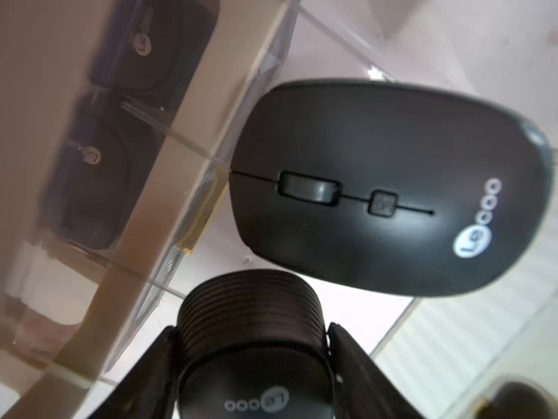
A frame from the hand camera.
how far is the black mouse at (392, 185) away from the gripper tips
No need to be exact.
3 inches.
